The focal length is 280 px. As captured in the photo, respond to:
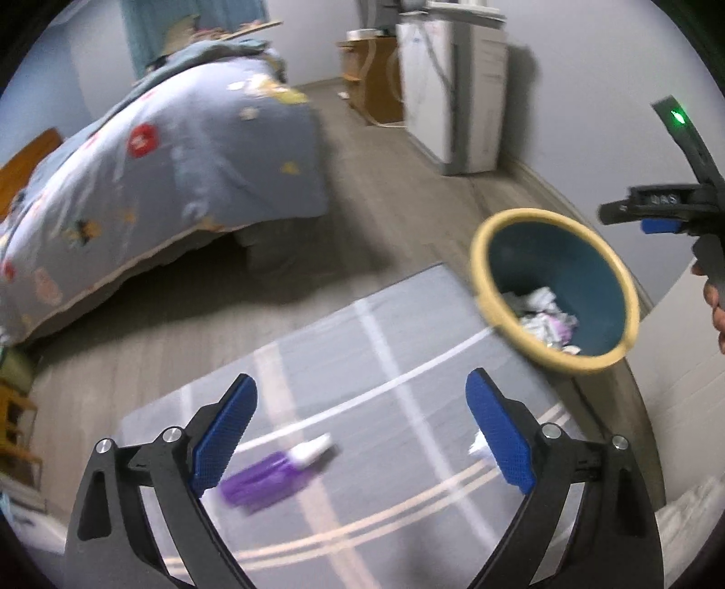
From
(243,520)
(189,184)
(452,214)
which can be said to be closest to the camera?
(243,520)

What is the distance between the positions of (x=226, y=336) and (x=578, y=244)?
0.737 metres

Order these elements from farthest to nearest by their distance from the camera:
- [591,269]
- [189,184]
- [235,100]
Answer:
[189,184] > [235,100] > [591,269]

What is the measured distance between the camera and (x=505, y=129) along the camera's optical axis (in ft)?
2.627

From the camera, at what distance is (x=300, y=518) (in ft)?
0.657

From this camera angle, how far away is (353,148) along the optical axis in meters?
1.105

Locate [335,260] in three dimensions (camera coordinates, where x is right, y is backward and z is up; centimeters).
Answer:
(-7.1, -70.3, 9.7)

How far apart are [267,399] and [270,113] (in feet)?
1.530

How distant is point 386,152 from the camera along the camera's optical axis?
3.425ft

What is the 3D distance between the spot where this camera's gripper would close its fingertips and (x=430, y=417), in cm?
15.6

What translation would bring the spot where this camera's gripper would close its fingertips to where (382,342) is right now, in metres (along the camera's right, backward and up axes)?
(0.022, -0.169, -0.013)

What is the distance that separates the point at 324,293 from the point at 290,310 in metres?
0.087

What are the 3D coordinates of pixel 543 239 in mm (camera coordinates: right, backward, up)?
(291, -374, 95)

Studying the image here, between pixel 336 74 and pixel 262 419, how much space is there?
3.148 meters

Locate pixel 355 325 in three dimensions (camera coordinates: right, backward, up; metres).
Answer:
(-0.009, -0.316, -0.031)

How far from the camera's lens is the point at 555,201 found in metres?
0.697

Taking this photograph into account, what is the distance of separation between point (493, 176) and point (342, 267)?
685 millimetres

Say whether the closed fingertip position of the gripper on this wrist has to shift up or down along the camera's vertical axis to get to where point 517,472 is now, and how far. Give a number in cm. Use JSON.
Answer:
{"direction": "down", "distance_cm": 1.8}

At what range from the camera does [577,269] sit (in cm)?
36.0

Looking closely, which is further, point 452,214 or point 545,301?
point 452,214

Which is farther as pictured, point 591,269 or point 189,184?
point 189,184

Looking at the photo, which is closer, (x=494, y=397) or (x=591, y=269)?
(x=494, y=397)

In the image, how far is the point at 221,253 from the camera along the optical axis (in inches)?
30.66

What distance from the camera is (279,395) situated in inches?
10.94

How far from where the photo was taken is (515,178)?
0.858 m

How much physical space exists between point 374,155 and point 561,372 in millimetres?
1062

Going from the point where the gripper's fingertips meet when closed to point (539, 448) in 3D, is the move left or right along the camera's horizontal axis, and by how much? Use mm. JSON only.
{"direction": "right", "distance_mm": 52}
